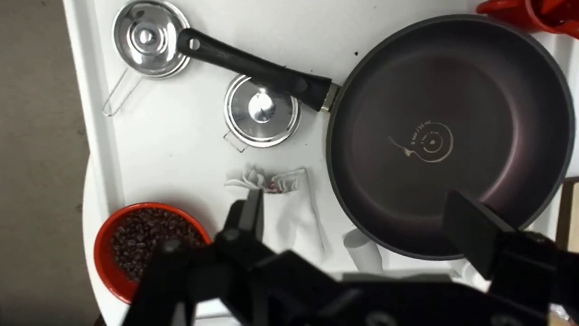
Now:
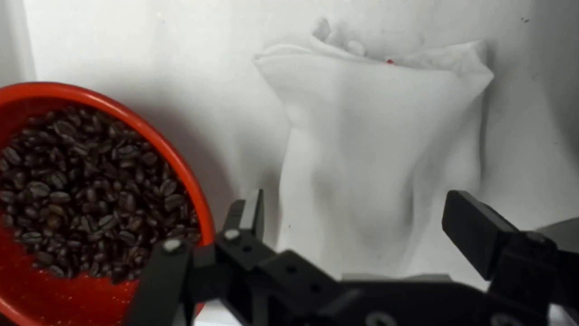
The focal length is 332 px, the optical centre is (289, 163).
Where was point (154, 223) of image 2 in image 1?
hidden
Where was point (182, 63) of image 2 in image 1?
[192, 182]
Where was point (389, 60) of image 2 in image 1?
[274, 178]
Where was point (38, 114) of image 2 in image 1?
[134, 211]
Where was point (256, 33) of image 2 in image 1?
[223, 169]
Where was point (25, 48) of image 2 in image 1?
[119, 180]
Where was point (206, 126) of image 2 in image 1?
[203, 206]
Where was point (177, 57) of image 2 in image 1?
[189, 180]
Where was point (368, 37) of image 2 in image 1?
[267, 168]
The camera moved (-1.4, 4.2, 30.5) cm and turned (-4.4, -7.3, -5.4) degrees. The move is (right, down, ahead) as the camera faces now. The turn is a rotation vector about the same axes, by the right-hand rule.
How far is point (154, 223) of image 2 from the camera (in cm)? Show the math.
Same point in image 1: hidden, so can't triangulate
Depth ≈ 21.3 cm
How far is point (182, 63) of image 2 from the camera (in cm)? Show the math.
Same point in image 1: (192, 182)
Lens distortion: small
Without the rotation = (192, 182) rotated by (4.4, 7.3, 5.4) degrees = (236, 149)
Parallax in y = 149 − 63 = 86 px
Pixels from centre = 149 − 163 = -14 px
Depth = (focal length × move down − pixels from centre × move ahead) ÷ parallax = (332 × 4.2 − (-14) × 30.5) ÷ 86 = (1394.4 − (-427)) ÷ 86 = 1821.4 ÷ 86 = 21.2 cm
